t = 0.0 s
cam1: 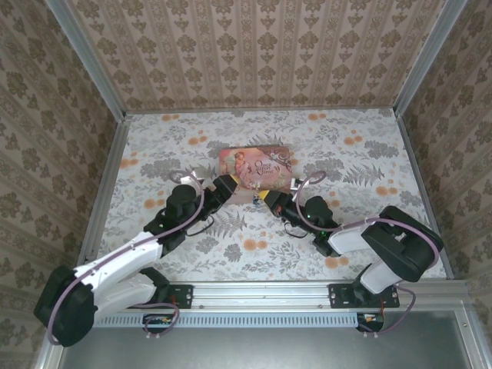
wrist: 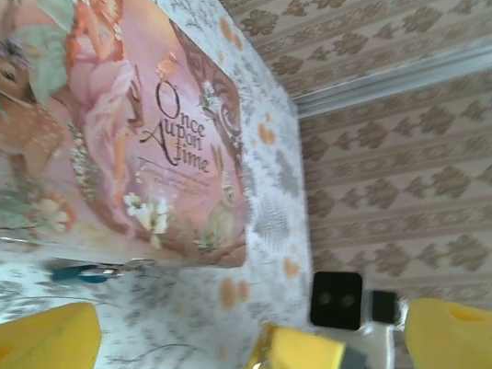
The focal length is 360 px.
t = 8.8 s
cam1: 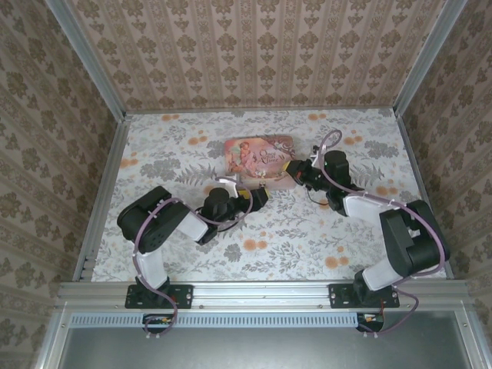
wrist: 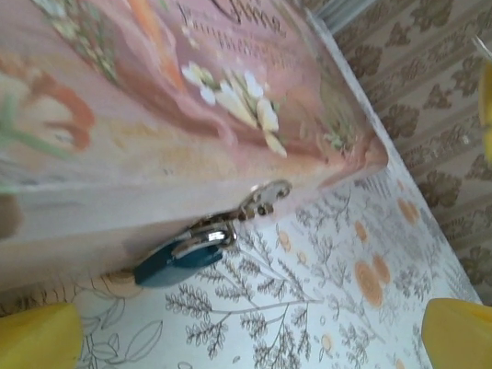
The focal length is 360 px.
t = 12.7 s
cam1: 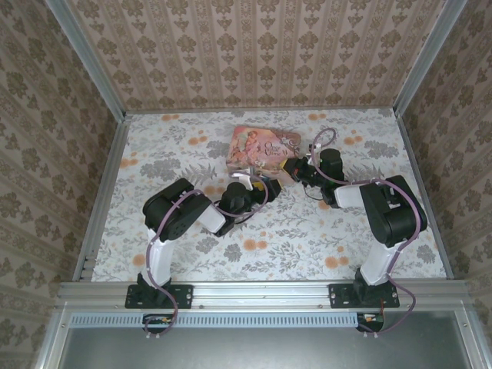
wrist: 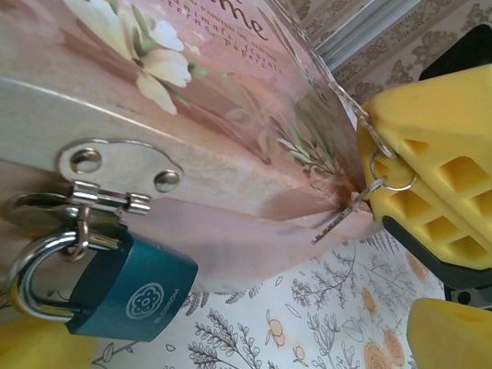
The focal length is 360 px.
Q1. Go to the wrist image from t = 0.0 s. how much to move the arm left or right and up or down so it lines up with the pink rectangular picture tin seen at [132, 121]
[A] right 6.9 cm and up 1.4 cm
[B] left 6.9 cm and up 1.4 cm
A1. [B] left 6.9 cm and up 1.4 cm

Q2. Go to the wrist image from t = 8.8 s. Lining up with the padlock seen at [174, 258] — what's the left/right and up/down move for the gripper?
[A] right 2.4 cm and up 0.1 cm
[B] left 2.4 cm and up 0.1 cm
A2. [B] left 2.4 cm and up 0.1 cm

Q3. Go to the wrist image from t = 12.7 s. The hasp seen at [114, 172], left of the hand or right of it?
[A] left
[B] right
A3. [A] left

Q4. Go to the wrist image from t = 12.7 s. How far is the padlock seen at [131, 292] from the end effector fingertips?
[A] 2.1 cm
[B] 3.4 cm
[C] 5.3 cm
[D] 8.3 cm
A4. [B] 3.4 cm

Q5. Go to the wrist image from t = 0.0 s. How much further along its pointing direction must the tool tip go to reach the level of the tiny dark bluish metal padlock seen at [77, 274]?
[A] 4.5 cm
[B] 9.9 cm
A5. [B] 9.9 cm

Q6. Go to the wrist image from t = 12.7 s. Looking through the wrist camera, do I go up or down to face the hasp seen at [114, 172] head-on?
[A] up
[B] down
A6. [A] up

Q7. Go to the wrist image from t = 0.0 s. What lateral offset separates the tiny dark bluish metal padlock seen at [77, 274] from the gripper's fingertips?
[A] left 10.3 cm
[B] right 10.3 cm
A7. [A] left 10.3 cm

